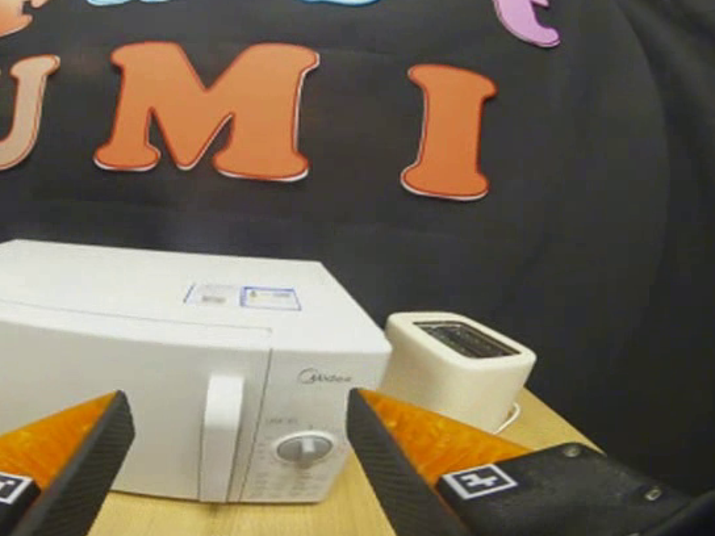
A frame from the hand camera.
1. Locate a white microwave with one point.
(99,357)
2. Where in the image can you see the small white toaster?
(455,367)
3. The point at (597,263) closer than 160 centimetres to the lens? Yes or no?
yes
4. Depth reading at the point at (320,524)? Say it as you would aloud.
thirty-two centimetres
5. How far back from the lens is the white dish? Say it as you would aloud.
white dish not found
